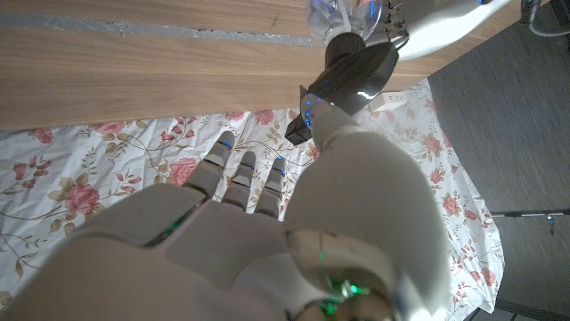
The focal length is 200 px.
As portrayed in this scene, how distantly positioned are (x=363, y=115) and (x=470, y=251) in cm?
66.0

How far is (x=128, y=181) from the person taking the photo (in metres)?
0.44

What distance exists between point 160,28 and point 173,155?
280 mm

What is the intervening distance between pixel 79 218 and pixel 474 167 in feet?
7.36

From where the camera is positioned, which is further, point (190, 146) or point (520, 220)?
point (520, 220)

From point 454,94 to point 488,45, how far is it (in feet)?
1.09

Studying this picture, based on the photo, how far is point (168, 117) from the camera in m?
0.49

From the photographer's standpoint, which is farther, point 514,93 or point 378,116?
point 514,93

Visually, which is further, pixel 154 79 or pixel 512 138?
pixel 512 138

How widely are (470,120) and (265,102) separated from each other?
178.9 cm

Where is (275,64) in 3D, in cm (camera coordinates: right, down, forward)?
(-2.7, -20.0, 41.9)

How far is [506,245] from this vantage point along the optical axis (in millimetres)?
1522

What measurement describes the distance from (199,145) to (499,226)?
2172 millimetres

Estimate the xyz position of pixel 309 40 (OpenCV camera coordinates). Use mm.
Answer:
(41, -224, 381)

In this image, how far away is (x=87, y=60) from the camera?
287 millimetres

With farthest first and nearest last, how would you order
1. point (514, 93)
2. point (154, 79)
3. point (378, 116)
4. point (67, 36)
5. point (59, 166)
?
point (514, 93), point (378, 116), point (59, 166), point (154, 79), point (67, 36)

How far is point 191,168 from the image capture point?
49.8cm

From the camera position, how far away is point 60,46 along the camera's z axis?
25.7 centimetres

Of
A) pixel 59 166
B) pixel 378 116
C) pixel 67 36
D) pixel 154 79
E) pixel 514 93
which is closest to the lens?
pixel 67 36

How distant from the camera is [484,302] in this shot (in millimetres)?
767

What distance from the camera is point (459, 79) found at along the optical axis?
1.56 meters

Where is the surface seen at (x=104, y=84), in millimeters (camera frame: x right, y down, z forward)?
(-310, -130, 337)

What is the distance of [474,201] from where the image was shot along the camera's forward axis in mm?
836
